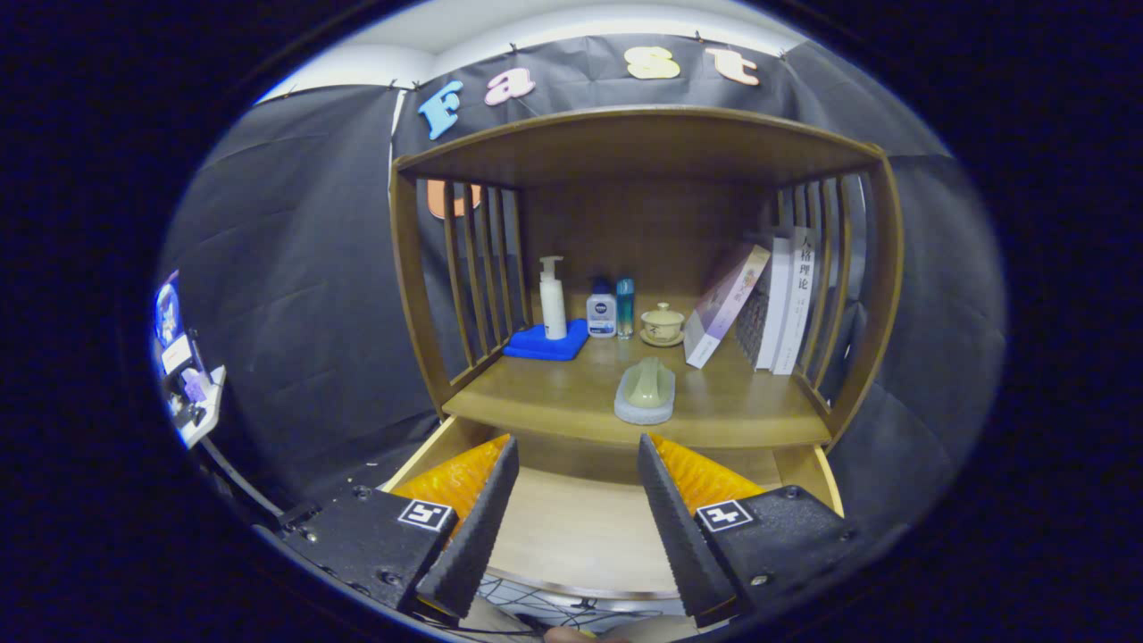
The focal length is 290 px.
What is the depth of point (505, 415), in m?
0.352
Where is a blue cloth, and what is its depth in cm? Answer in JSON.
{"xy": [529, 345], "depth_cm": 52.6}
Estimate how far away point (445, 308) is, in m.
1.113
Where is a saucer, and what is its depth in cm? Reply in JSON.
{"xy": [645, 336], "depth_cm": 55.1}
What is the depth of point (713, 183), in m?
0.440
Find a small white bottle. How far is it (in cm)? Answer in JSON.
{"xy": [549, 284], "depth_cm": 54.5}
